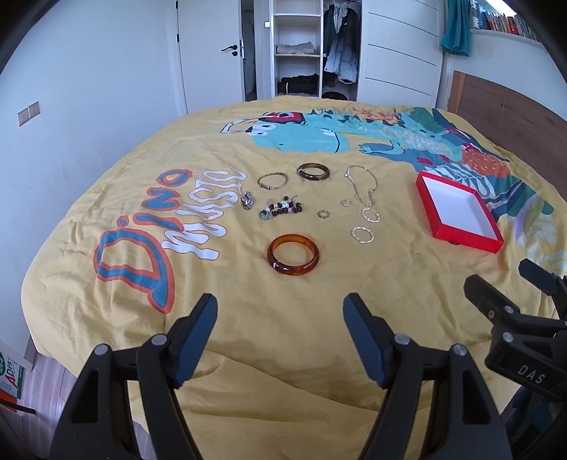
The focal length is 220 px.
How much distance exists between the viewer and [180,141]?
69.1 centimetres

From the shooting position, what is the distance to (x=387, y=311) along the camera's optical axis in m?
0.252

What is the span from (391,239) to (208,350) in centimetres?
33.1

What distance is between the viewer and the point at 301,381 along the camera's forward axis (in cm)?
20.1

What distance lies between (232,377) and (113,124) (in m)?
1.865

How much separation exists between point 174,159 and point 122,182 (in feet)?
0.590

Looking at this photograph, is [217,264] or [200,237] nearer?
[217,264]

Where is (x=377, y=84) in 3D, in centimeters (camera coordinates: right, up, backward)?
(74.3, 118.7, -124.4)

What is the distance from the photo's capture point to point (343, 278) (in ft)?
0.952

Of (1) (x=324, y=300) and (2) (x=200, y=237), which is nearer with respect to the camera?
(1) (x=324, y=300)

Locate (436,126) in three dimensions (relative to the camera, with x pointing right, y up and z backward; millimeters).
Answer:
(836, 602, -827)

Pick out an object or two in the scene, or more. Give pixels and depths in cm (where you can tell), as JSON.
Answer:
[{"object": "yellow dinosaur bedspread", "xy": [283, 335], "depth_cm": 23.4}, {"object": "dark bangle", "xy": [312, 170]}, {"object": "empty red box", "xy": [457, 212], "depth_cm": 40.4}, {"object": "thin gold bangle", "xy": [271, 180]}, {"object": "printed bag", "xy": [10, 374]}, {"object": "amber bangle", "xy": [293, 254]}]

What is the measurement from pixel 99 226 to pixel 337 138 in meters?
0.743

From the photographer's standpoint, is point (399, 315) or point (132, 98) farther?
point (132, 98)

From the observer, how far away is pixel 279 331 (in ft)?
0.781

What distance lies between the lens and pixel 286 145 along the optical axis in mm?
614

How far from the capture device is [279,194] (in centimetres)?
43.9

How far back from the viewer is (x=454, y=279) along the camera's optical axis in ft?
0.910
